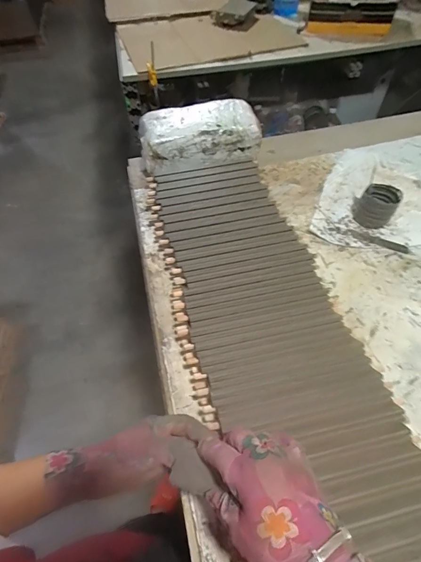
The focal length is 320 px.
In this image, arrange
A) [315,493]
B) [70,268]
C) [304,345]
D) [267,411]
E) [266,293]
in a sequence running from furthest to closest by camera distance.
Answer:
[70,268]
[266,293]
[304,345]
[267,411]
[315,493]

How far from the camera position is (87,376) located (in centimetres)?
140.6

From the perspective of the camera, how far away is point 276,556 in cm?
21.5

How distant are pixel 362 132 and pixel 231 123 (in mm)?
378

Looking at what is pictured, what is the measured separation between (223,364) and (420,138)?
0.753 metres

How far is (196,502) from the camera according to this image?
0.358 metres

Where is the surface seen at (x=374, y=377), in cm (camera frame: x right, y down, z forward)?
(19.8, 11.6, 38.4)

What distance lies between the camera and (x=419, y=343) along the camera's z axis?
46.9cm

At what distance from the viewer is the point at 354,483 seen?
1.061 feet

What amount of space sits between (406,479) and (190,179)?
541mm

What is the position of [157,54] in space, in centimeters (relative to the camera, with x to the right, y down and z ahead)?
(-20.6, -87.9, 123.9)

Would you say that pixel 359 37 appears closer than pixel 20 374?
Yes

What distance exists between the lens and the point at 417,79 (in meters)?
1.331

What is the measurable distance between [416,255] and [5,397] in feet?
5.191

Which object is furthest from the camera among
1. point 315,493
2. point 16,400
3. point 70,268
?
point 70,268

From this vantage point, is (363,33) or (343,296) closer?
(343,296)

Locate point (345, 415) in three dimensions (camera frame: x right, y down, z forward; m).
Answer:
(0.152, 0.152, 0.360)

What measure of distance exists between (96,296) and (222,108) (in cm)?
131.2

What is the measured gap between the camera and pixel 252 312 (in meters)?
0.442

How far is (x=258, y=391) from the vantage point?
0.378 metres

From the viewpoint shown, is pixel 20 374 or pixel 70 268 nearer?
pixel 20 374

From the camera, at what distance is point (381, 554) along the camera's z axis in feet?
0.954

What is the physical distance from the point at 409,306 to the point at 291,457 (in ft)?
1.158
